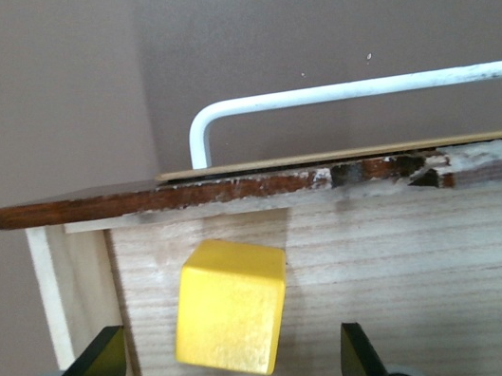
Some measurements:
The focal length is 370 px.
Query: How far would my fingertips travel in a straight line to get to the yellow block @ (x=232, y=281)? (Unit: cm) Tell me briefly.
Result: Approximately 2.2 cm.
